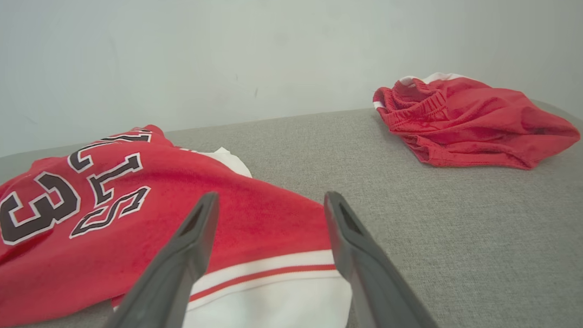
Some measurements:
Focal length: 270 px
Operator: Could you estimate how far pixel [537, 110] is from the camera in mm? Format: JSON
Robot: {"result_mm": 238}
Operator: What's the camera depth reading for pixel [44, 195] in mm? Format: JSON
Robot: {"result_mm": 191}
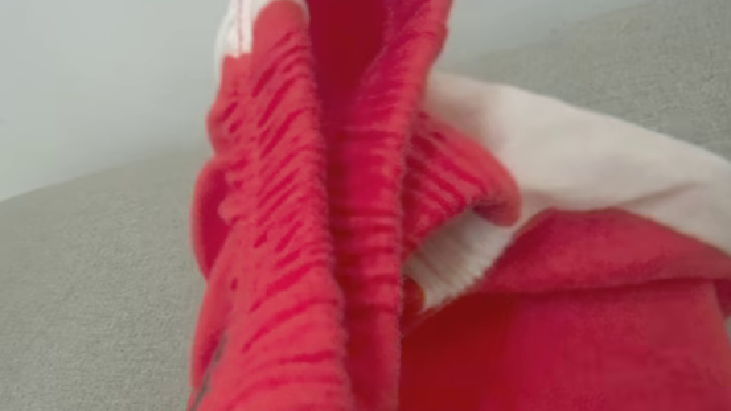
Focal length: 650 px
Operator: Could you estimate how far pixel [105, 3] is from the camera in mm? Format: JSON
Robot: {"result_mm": 513}
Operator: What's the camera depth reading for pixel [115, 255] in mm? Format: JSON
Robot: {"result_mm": 330}
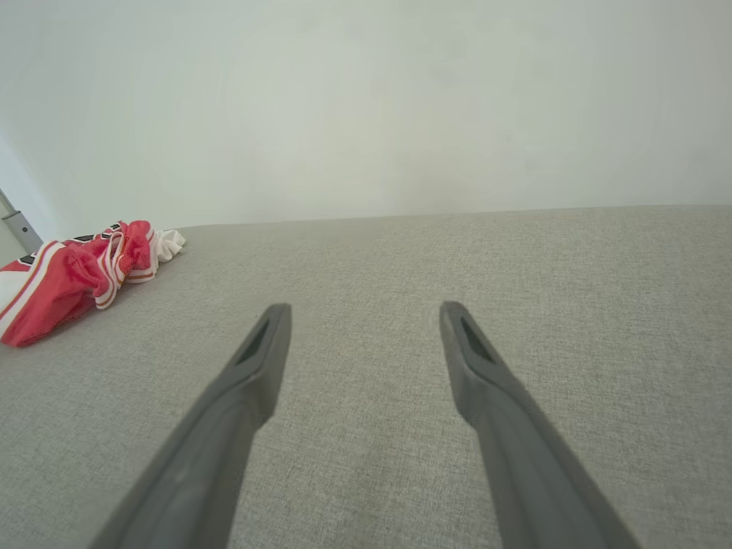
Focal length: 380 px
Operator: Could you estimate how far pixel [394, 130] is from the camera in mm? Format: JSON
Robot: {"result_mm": 526}
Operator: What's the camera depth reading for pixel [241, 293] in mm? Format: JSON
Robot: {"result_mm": 313}
